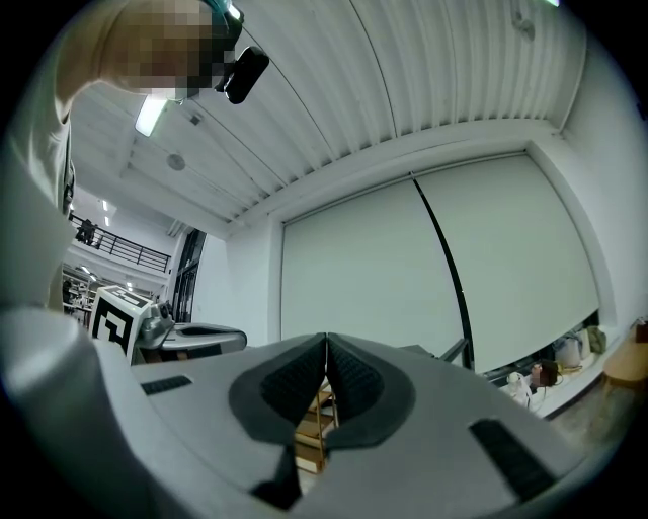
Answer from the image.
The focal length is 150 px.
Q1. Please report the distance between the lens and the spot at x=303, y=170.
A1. 68.9 in

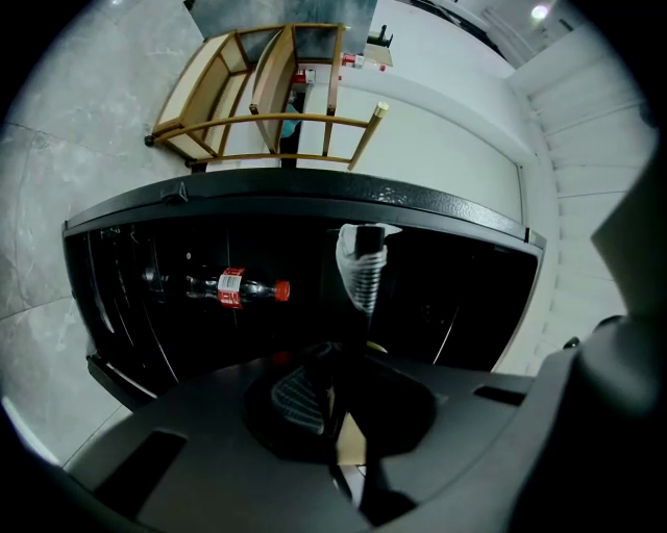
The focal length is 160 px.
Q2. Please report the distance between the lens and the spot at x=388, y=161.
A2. 31.0 in

